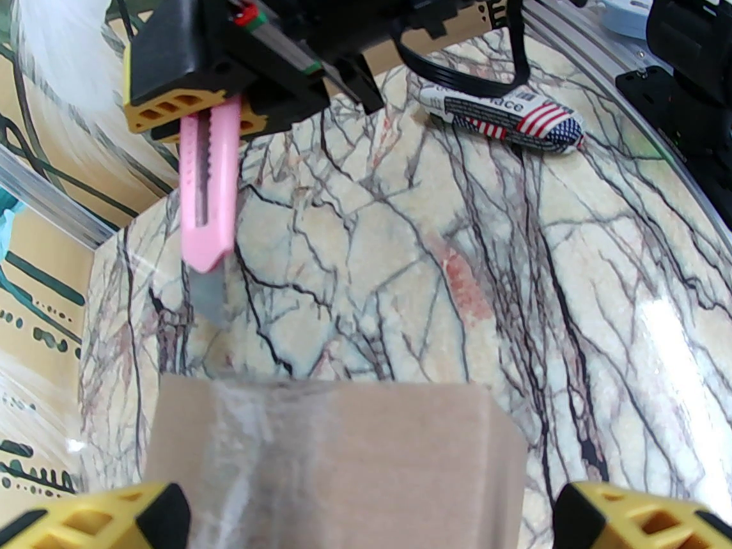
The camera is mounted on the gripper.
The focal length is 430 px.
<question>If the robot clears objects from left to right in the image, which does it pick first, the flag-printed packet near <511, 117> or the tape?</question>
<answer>the tape</answer>
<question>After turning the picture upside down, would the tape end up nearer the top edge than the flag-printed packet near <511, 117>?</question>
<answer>yes</answer>
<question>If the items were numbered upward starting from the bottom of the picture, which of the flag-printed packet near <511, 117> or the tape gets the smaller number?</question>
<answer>the tape</answer>
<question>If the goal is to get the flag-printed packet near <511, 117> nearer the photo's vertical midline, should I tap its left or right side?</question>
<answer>right</answer>
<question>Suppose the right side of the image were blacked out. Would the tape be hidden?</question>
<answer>no</answer>
